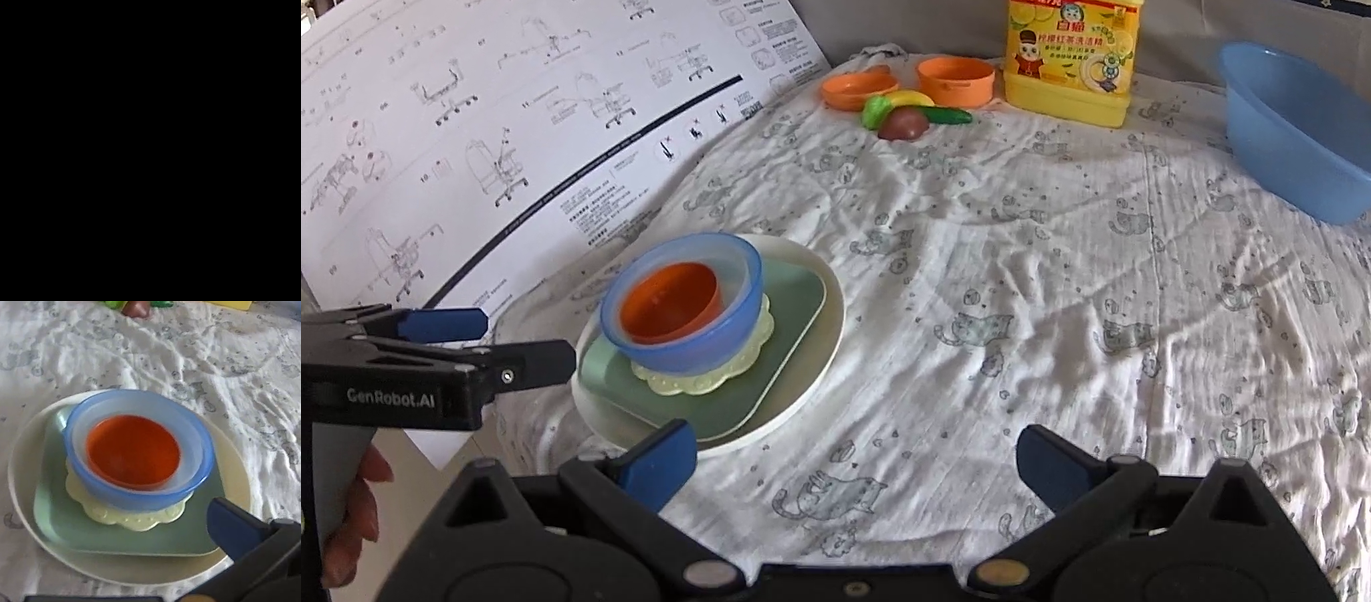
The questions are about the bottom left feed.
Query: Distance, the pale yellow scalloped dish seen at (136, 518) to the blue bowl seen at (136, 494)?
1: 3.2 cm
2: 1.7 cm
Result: 1
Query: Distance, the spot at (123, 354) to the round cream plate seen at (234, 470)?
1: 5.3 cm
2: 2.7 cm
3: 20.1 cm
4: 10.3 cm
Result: 3
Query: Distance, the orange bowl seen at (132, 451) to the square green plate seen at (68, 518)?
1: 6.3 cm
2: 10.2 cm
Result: 1
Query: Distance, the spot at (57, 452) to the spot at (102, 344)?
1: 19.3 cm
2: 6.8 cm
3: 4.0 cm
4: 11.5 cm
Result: 1
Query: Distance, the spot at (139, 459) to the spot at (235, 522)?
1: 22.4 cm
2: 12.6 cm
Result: 2
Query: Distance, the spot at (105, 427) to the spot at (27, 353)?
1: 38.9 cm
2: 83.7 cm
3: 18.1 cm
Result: 3
